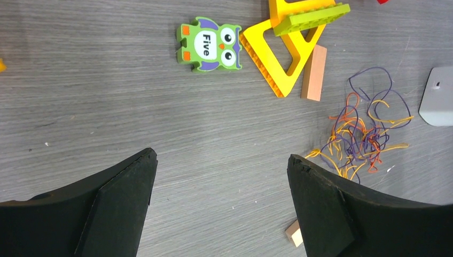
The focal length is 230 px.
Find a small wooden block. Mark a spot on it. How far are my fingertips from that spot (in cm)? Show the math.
Where the fingertips would meet: pixel (221, 157), depth ≈ 14.9 cm
Small wooden block: pixel (313, 69), depth ≈ 31.7 cm
Ahead = object depth - fingertip depth = 31.7 - 14.9 = 16.8 cm
Right of the fingertips ≈ 12.3 cm
Down from the fingertips ≈ -10.0 cm
Total distance = √(ahead² + right² + down²) = √(16.8² + 12.3² + (-10.0)²) = 23.1 cm
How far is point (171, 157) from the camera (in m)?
0.25
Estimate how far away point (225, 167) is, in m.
0.28
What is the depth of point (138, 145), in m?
0.24
